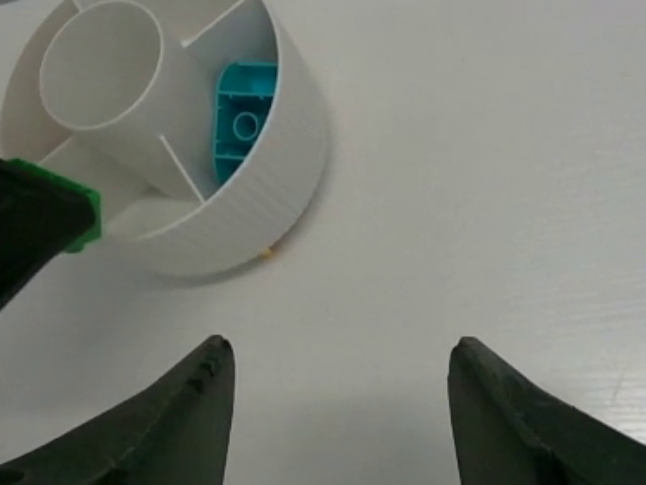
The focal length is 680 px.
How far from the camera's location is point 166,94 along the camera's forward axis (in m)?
0.289

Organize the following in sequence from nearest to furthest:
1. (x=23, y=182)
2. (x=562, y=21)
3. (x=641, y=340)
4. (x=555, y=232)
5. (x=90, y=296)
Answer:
(x=23, y=182) → (x=641, y=340) → (x=555, y=232) → (x=562, y=21) → (x=90, y=296)

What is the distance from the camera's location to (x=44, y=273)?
0.415 meters

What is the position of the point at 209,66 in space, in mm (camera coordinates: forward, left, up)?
(321, 53, 83)

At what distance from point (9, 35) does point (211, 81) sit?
242 millimetres

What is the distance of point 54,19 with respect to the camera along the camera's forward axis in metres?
0.344

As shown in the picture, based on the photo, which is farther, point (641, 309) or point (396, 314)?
point (396, 314)

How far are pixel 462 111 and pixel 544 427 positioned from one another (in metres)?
0.288

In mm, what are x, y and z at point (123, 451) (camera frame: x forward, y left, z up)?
(85, 25, -26)

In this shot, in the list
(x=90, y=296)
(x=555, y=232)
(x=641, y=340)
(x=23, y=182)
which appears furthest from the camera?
(x=90, y=296)

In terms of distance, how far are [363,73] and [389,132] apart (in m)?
0.041

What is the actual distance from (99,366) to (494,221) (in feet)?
0.759

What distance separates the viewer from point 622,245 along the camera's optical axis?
1.033ft

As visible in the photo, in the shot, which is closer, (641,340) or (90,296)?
(641,340)

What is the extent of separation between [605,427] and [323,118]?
0.278 meters

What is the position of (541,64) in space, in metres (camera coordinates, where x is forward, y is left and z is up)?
(0.353, -0.115, 0.093)

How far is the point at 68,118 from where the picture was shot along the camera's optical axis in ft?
0.979

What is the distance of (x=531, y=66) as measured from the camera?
354 millimetres

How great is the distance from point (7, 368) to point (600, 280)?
334 mm

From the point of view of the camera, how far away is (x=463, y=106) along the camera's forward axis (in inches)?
14.17

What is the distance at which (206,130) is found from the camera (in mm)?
319

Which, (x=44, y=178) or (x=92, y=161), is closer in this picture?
(x=44, y=178)

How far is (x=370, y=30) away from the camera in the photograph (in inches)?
15.43
